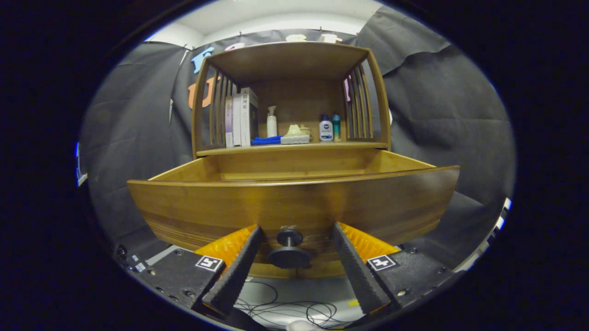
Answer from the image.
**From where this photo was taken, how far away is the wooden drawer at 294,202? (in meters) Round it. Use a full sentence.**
The distance from the camera to the wooden drawer at 294,202 is 0.14 meters.

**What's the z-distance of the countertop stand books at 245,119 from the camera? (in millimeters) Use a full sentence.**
The countertop stand books at 245,119 lies at roughly 518 millimeters from the camera.

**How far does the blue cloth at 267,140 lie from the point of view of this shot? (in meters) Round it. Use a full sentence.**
Relative to the camera, the blue cloth at 267,140 sits at a depth of 0.55 meters.

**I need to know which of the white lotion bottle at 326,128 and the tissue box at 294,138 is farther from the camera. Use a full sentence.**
Depth comparison of the white lotion bottle at 326,128 and the tissue box at 294,138: the farther is the white lotion bottle.

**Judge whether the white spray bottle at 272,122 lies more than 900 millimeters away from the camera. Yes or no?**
no

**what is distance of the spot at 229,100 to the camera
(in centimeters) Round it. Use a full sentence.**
Relative to the camera, the spot at 229,100 sits at a depth of 50 centimeters.

